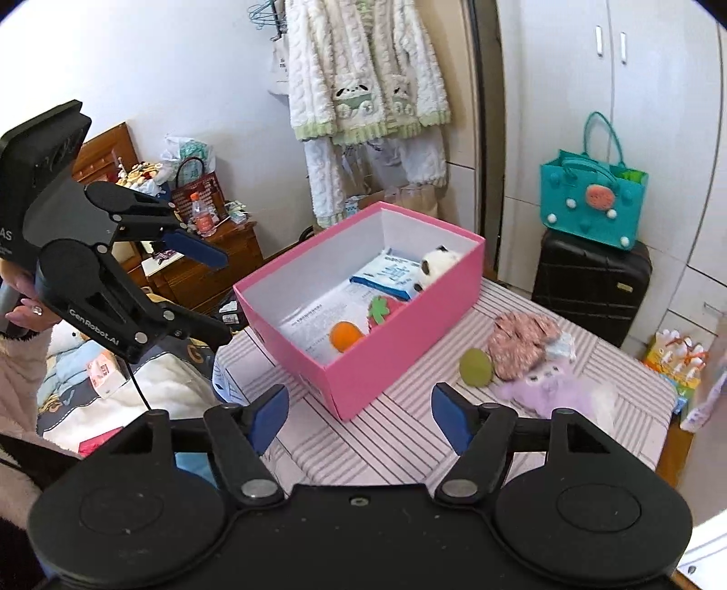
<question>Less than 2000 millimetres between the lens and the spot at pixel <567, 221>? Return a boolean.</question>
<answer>true</answer>
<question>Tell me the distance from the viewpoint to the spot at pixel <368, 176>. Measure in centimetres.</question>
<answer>~165.0 centimetres</answer>
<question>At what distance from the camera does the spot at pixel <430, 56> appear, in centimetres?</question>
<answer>~88.7 centimetres</answer>
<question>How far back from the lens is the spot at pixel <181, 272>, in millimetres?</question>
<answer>~1115 millimetres</answer>
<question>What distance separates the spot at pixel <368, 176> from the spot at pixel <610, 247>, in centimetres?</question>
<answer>~123.9 centimetres</answer>
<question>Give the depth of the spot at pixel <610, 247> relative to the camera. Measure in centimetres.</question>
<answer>~74.1 centimetres</answer>
